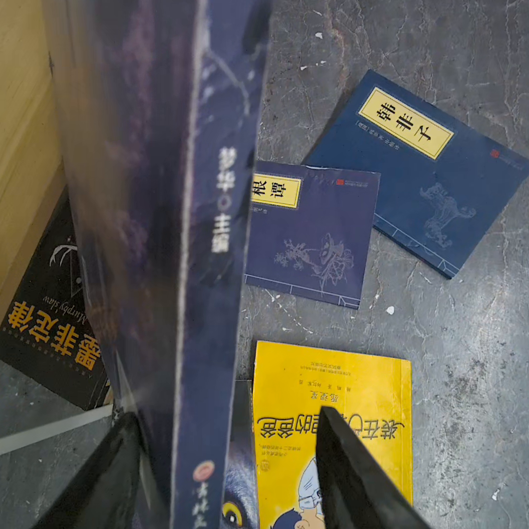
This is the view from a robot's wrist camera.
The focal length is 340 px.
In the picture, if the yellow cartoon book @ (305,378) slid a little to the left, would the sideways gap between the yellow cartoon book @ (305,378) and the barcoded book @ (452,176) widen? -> yes
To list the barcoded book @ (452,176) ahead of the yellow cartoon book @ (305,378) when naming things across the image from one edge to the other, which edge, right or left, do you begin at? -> right
